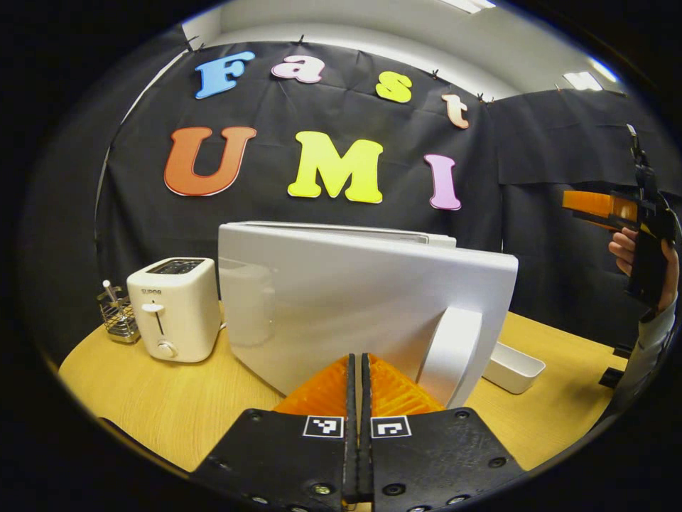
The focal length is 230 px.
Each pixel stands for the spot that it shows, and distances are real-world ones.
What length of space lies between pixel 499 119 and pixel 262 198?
4.455 ft

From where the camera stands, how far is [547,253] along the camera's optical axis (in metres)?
0.781

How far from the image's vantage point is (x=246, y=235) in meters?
0.220

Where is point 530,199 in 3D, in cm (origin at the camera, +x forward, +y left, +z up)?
(81.2, -93.4, 33.2)

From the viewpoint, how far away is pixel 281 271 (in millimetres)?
192

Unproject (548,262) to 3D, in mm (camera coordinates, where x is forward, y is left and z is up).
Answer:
(781, -1021, -33)

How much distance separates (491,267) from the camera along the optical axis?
0.343 feet

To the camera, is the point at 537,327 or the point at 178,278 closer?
the point at 178,278

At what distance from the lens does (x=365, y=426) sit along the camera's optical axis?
62 mm

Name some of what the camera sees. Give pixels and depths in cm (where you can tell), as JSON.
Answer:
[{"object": "wooden table", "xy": [181, 405]}, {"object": "white toaster", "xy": [174, 309], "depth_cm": 25.8}]

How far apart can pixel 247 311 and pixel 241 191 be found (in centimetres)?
55.9

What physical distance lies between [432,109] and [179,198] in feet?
3.716

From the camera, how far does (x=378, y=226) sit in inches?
31.07

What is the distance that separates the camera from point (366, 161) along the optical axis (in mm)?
769

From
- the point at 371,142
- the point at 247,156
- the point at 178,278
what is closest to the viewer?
the point at 178,278

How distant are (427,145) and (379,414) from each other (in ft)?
3.375

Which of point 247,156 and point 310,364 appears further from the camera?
point 247,156

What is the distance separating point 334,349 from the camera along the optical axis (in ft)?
0.549
